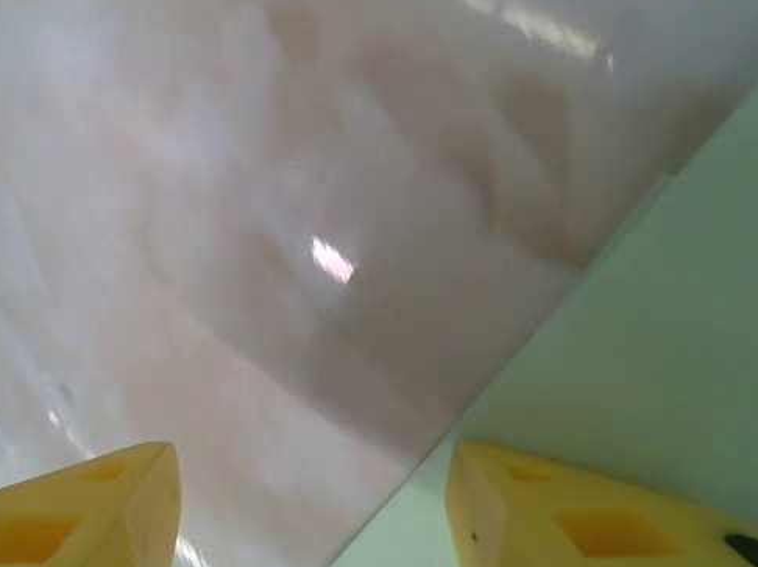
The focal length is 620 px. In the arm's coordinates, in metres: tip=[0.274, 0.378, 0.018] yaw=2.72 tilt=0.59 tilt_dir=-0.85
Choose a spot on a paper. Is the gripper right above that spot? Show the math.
Paper: pixel (665, 380)
Where the gripper would land: (350, 439)
Gap right in the image ≈ 0.044 m
Gap up in the image ≈ 0.021 m
Image right, in the arm's axes = (cos(yaw), sin(yaw)) = (cos(2.72), sin(2.72)) = (-0.912, 0.409)
Image up, in the arm's axes = (-sin(yaw), cos(yaw)) = (-0.409, -0.912)
Move = gap right · image right + gap up · image up = 0.044 · (-0.912, 0.409) + 0.021 · (-0.409, -0.912) = (-0.049, -0.001) m
New position = tip + move = (0.274, 0.378) + (-0.049, -0.001) = (0.225, 0.377) m
Length of the move = √((-0.049)² + (-0.001)²) = 0.049 m
Lined up (within 0.02 m)? 0.049 ≥ 0.02, so no
